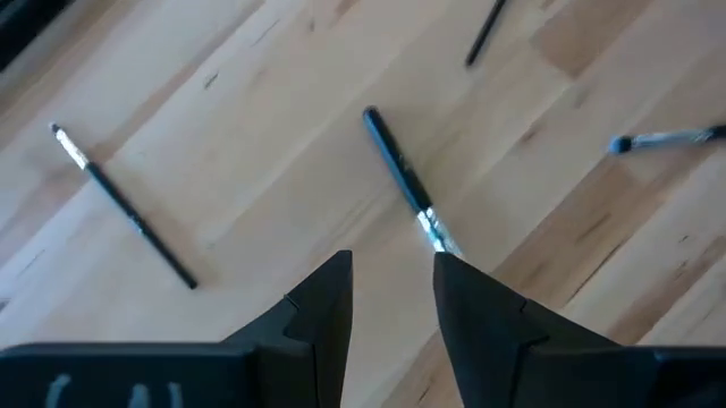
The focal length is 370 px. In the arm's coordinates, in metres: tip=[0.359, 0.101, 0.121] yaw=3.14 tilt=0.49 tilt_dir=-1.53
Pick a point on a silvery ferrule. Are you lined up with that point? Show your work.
Silvery ferrule: pixel (429, 224)
Spot straight below the gripper: (387, 265)
Offset right in the image ~ 0.025 m
Offset up in the image ~ 0.024 m
Image right, in the arm's axes = (cos(yaw), sin(yaw)) = (cos(3.14), sin(3.14)) = (-1.000, 0.002)
Image up, in the arm's axes = (-sin(yaw), cos(yaw)) = (-0.002, -1.000)
Move = offset right * image right + offset up * image up = 0.025 * (-1.000, 0.002) + 0.024 * (-0.002, -1.000) = (-0.025, -0.024) m
New position = tip + move = (0.359, 0.101) + (-0.025, -0.024) = (0.334, 0.077) m
Distance to move = sqrt((-0.025)**2 + (-0.024)**2) = 0.035 m
Lined up (within 0.02 m)? 0.035 >= 0.02, so no
